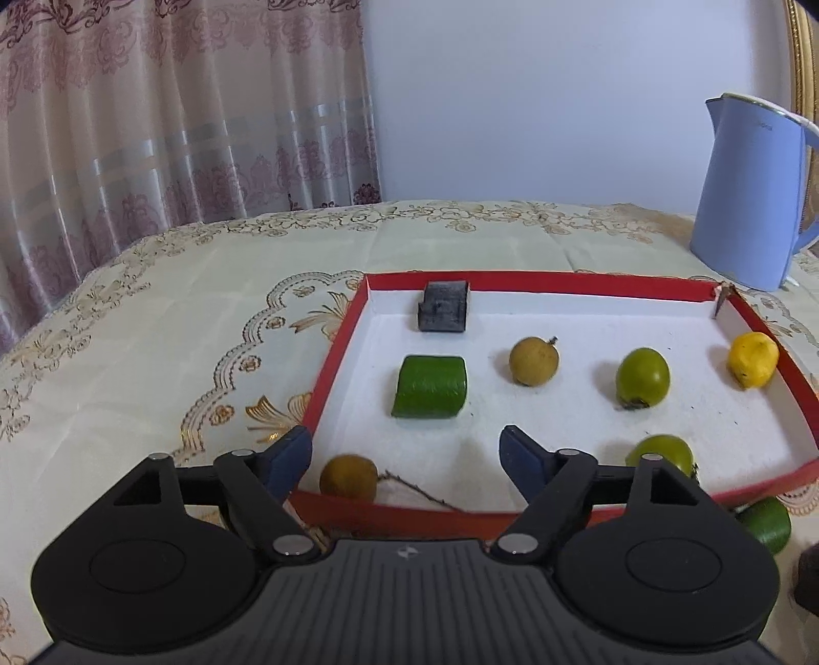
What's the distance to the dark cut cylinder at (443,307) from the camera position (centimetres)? 25.6 cm.
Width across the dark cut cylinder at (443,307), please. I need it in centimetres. 3.3 cm.
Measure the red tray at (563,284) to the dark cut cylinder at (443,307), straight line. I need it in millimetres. 100 mm.
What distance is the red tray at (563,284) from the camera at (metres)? 0.276 m.
